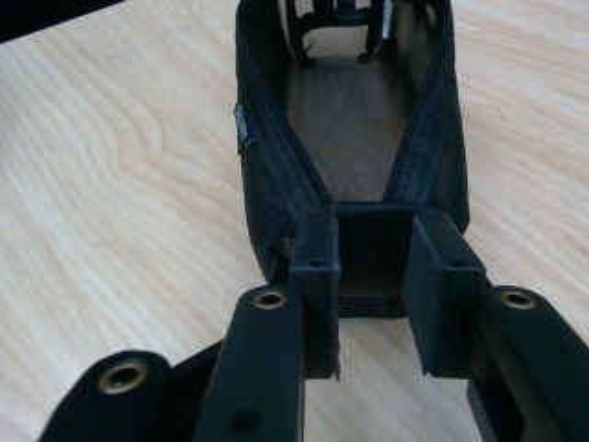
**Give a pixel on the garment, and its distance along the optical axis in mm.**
not in frame

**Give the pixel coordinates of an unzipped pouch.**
x=356, y=118

